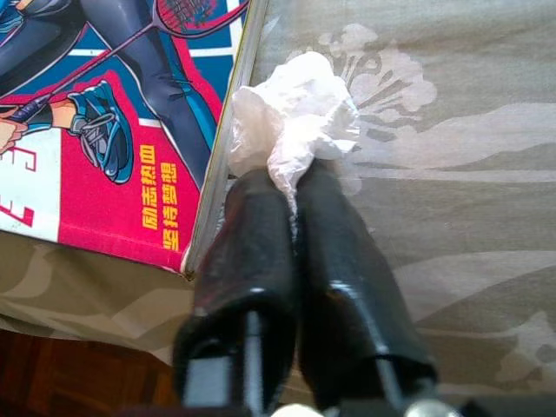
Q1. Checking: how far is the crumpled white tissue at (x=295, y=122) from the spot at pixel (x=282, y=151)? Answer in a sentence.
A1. As the crow flies, the crumpled white tissue at (x=295, y=122) to the spot at pixel (x=282, y=151) is 1.5 centimeters.

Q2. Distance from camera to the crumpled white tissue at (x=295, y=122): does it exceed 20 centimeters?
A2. No

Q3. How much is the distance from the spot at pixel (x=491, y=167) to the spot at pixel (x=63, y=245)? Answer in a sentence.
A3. The spot at pixel (x=491, y=167) and the spot at pixel (x=63, y=245) sit about 13.2 centimeters from each other.

